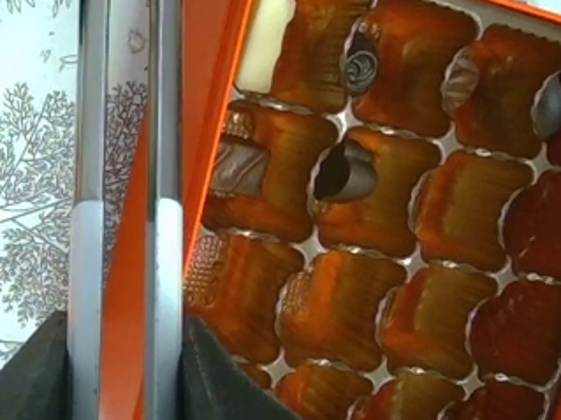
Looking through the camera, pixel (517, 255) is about 0.343 m away.
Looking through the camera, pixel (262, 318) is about 0.267 m away.
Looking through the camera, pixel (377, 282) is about 0.289 m away.
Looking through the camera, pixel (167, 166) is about 0.120 m away.
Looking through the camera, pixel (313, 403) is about 0.301 m away.
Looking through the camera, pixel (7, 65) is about 0.243 m away.
